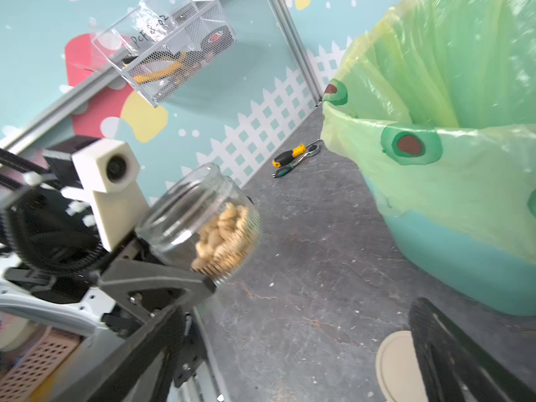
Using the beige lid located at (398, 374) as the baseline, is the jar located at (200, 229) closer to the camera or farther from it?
closer
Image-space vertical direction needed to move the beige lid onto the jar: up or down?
up
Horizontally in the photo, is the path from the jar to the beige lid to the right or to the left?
right
